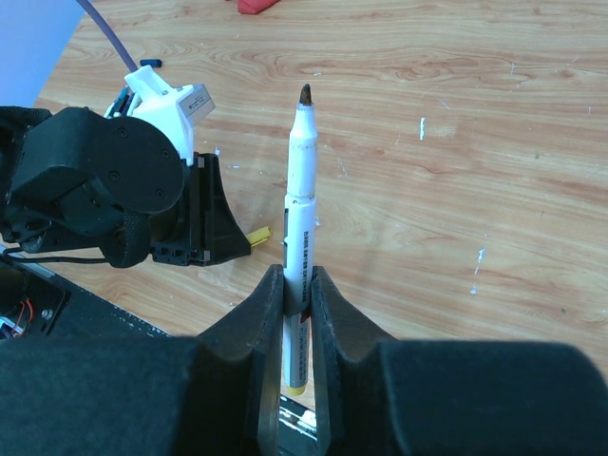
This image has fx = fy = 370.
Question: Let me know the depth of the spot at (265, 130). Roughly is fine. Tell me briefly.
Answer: Estimated at 0.46 meters.

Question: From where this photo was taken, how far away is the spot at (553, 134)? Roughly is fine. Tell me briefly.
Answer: 0.33 meters, roughly.

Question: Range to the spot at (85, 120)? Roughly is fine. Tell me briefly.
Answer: It's roughly 0.18 meters from the lens.

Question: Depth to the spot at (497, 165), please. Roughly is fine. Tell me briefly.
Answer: The depth is 0.34 meters.

